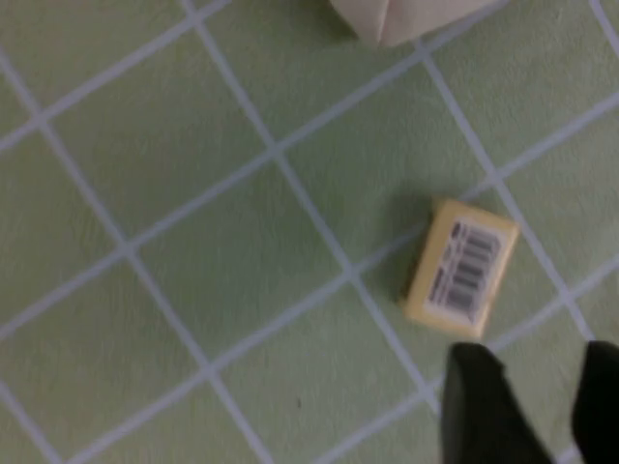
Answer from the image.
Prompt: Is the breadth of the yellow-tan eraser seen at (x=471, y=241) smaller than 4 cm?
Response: yes

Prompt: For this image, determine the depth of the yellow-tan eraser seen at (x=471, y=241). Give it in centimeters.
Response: 16.0 cm

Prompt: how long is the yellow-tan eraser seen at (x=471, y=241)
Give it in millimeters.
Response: 35 mm

